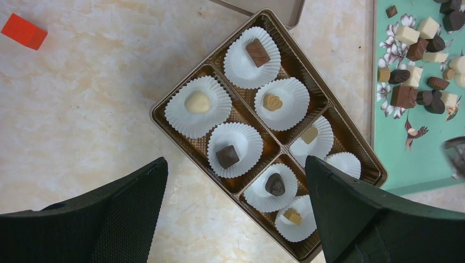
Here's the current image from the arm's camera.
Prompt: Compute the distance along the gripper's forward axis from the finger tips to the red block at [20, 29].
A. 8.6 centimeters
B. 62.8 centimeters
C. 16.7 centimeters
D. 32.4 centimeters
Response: C

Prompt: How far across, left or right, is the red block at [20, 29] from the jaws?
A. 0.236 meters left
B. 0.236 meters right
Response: A

